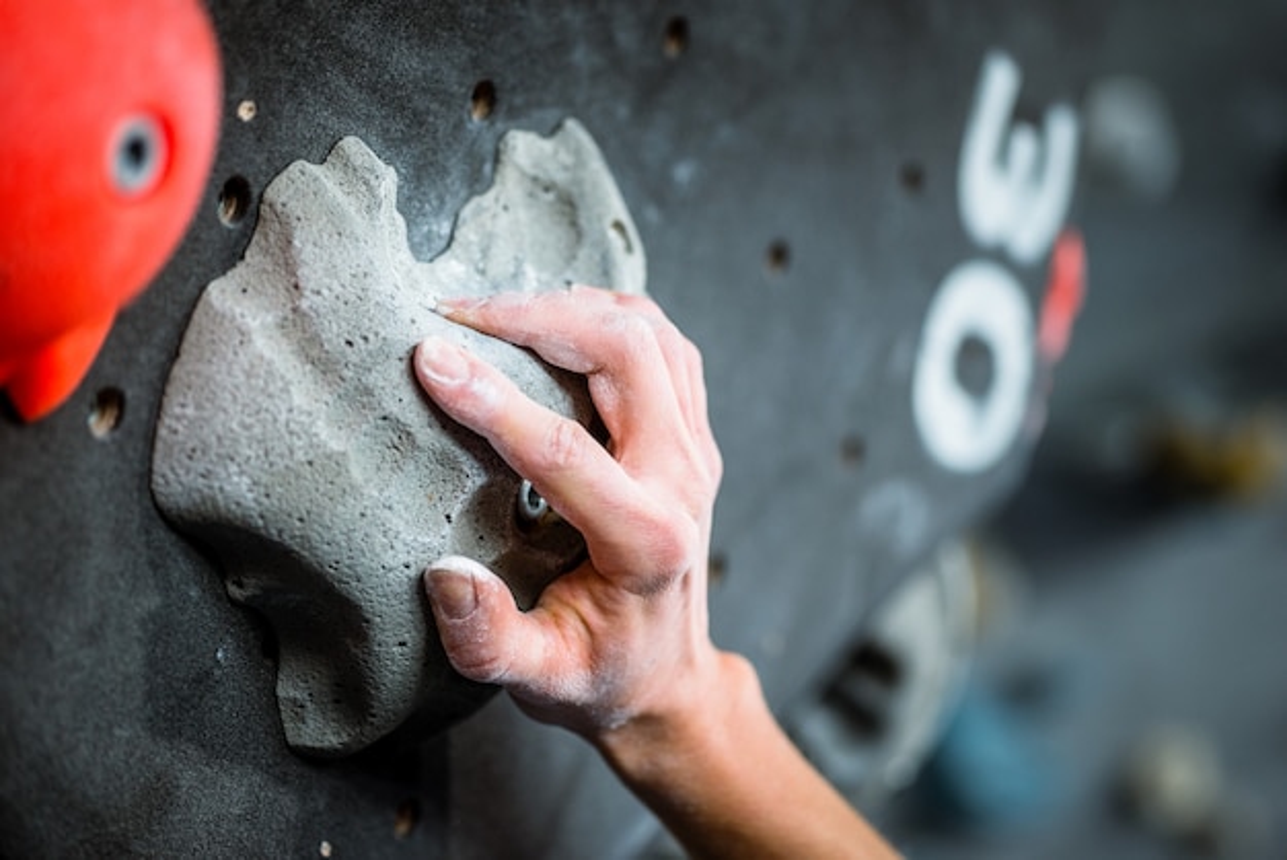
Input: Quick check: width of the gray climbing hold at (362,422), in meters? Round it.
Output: Close to 0.15 m.
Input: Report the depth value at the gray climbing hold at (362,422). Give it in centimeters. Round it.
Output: It's roughly 77 cm from the lens.
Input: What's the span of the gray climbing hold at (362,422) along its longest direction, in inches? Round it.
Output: That's around 9 in.
